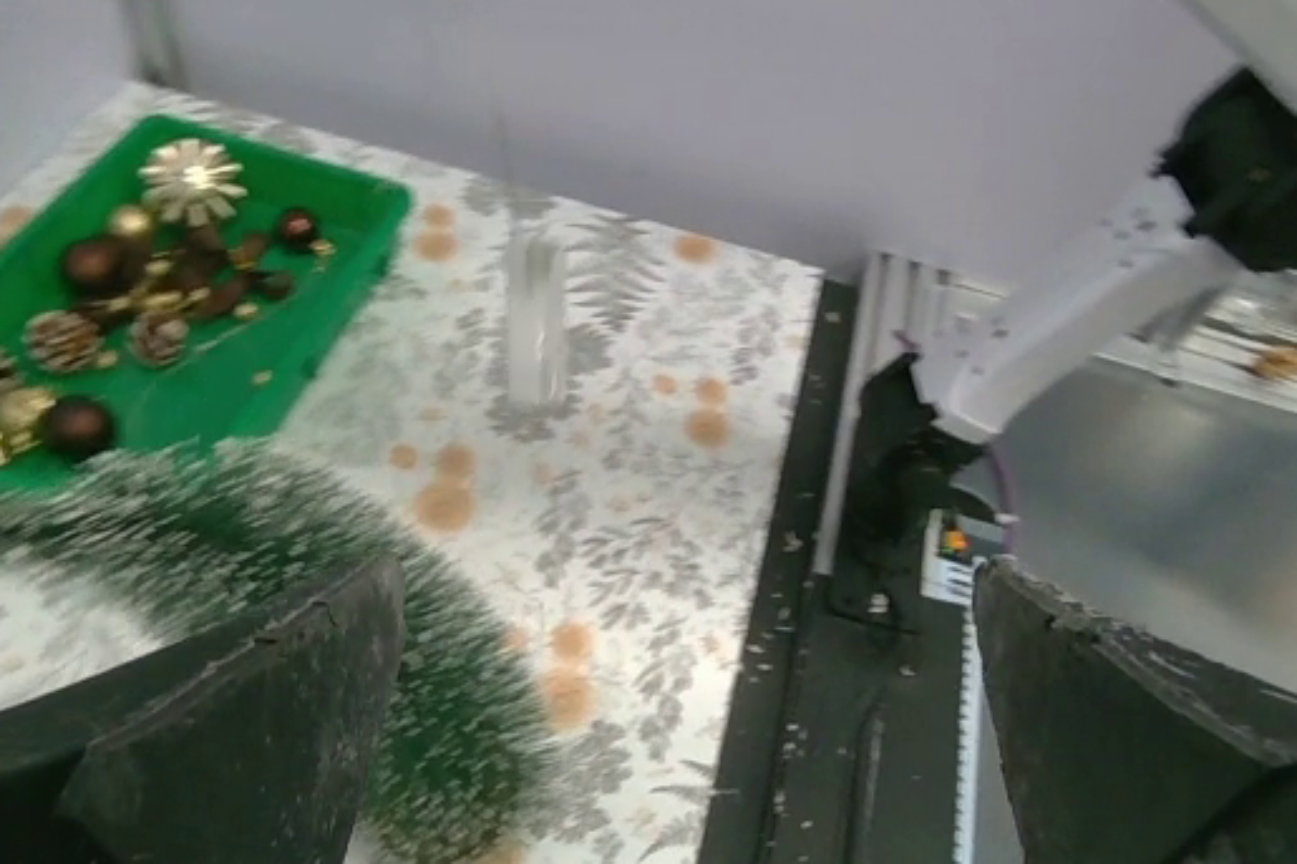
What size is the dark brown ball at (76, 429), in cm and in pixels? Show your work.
Real span ≈ 4.3 cm
Endpoints: (76, 396), (76, 459)
Span in the image = 459 − 396 = 63 px
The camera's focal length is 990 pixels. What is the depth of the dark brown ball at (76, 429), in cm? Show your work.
Distance = focal length × real span / span in the image = 990 × 4.3 / 63 = 67.6 cm
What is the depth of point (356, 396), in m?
0.770
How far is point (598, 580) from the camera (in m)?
0.707
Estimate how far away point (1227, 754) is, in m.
0.078
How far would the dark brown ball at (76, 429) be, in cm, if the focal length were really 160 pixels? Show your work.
Distance = focal length × real span / span in the image = 160 × 4.3 / 63 = 10.9 cm
